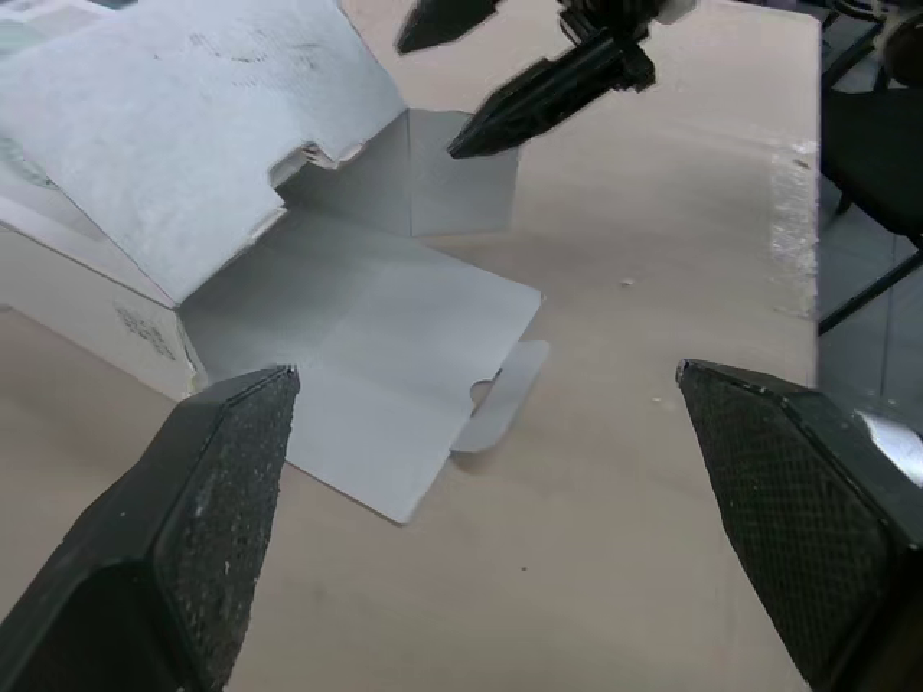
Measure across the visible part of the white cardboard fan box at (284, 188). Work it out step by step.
Actual size: about 17.3 cm
Endpoints: (169, 395), (364, 48)
Apparent size = sqrt((364 - 169)^2 + (395 - 48)^2) = 398 px
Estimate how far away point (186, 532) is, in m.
0.06
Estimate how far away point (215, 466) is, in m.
0.07
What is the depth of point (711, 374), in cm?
9.1
